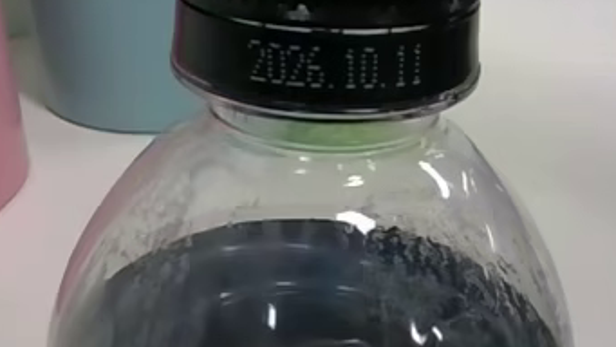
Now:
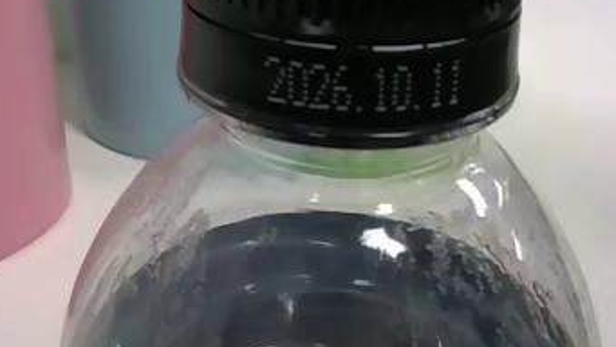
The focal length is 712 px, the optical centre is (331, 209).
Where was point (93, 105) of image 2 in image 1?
[52, 77]
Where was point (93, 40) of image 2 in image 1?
[48, 9]
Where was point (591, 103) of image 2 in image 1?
[566, 65]
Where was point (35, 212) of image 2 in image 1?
out of view
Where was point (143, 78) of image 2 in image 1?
[102, 47]
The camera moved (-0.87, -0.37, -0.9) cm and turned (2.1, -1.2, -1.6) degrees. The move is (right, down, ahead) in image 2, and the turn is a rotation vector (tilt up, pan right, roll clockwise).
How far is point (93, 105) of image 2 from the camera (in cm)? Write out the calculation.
In image 1: (52, 77)
Lens distortion: small
Without the rotation = (52, 77) rotated by (-2.1, 1.2, 1.6) degrees = (74, 97)
Shift in x = 74 - 93 = -19 px
Pixels from centre = 74 - 331 = -257 px
Depth = (focal length * move right - pixels from centre * move ahead) / shift = (712 * (-0.87) - (-257) * (-0.9)) / (-19) = (-619.44 - 231.3) / (-19) = -850.74 / (-19) = 44.8 cm
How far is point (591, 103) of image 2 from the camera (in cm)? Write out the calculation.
In image 1: (566, 65)
Lens distortion: small
Without the rotation = (566, 65) rotated by (-2.1, 1.2, 1.6) degrees = (585, 98)
Shift in x = 585 - 591 = -6 px, too small to triangulate
Depth by eye: about 55.5 cm
